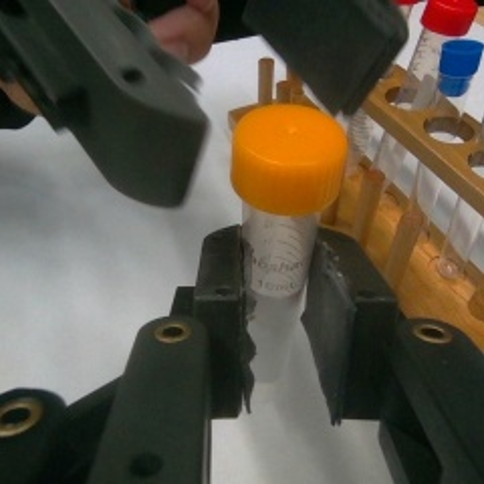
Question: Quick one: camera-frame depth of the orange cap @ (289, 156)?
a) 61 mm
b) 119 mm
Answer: a

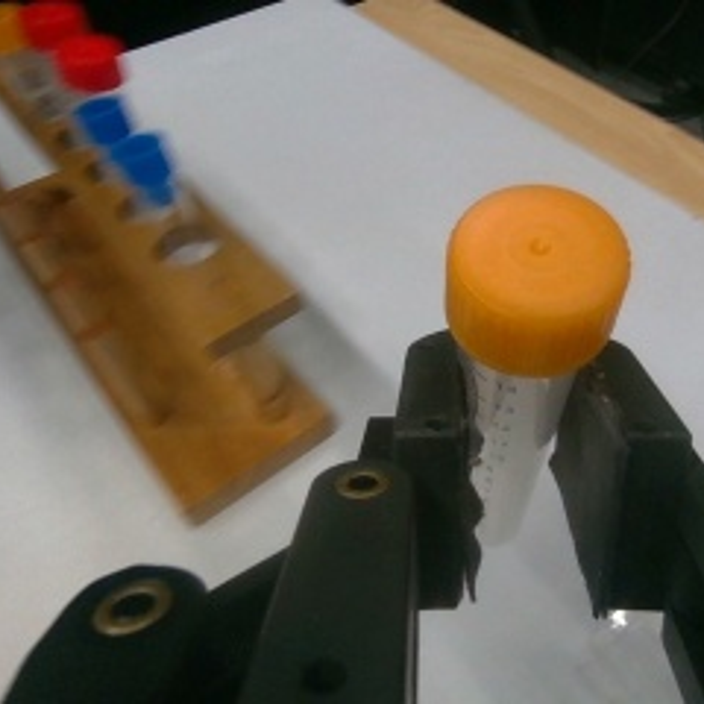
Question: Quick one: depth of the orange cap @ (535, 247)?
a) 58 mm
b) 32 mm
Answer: a

